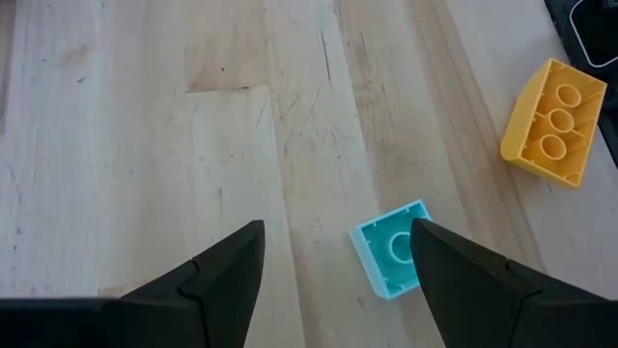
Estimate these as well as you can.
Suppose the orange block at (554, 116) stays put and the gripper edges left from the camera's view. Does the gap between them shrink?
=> no
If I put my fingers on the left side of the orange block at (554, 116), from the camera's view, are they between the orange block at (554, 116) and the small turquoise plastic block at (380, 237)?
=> yes
